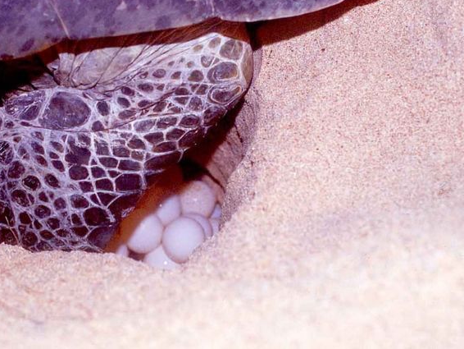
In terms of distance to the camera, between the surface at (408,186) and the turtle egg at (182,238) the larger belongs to the turtle egg at (182,238).
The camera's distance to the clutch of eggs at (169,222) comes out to 74.6 cm.
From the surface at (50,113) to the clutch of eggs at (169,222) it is 21.1 cm.
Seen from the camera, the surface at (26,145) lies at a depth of 59.3 cm.
